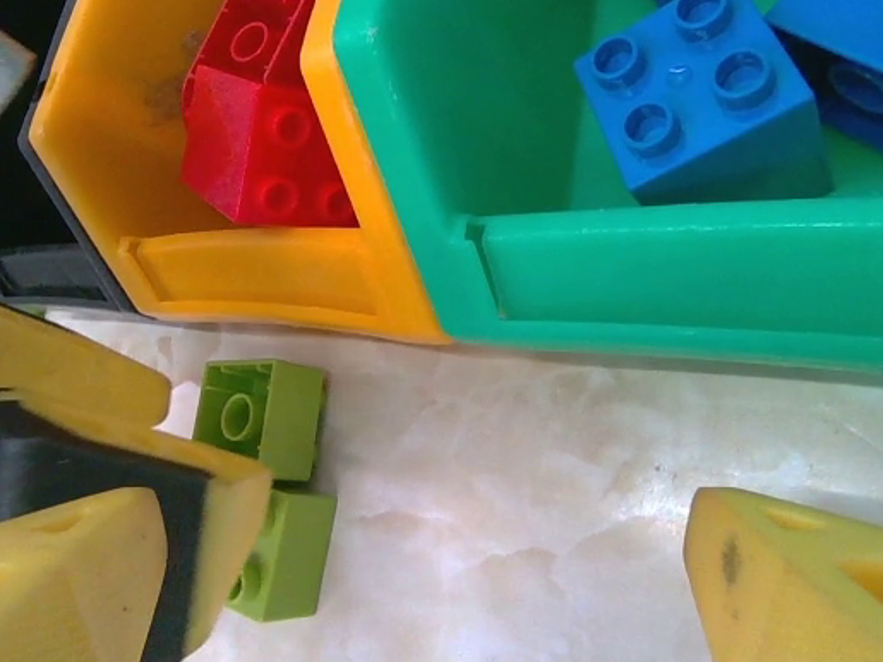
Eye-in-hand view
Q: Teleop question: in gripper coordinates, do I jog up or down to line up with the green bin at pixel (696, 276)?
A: up
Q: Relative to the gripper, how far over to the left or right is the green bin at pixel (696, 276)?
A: right by 1.7 inches
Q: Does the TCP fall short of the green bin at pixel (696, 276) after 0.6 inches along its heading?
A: yep
